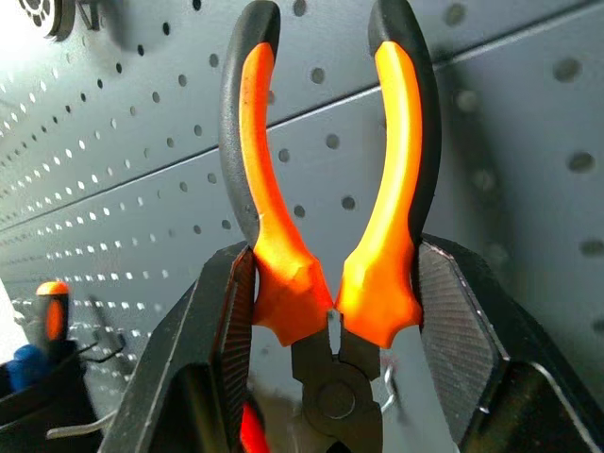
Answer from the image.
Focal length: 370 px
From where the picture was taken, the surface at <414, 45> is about 8.7 centimetres away.
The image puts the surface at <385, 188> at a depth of 8.5 centimetres.
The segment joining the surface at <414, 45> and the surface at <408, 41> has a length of 0.2 centimetres.
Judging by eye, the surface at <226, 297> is 7.0 centimetres from the camera.
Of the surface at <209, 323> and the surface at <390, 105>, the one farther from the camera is the surface at <390, 105>.
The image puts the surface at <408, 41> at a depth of 8.7 centimetres.
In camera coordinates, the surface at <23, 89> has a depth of 27.4 centimetres.
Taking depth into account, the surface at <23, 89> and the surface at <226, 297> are 30.1 centimetres apart.
